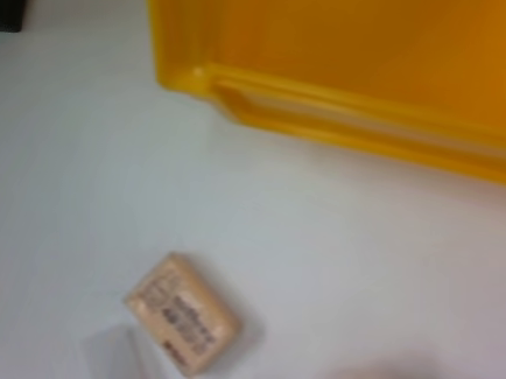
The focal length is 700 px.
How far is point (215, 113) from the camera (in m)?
0.245
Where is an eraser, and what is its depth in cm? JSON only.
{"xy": [181, 311], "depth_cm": 22.2}
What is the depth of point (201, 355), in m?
0.218
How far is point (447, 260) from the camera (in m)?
0.220
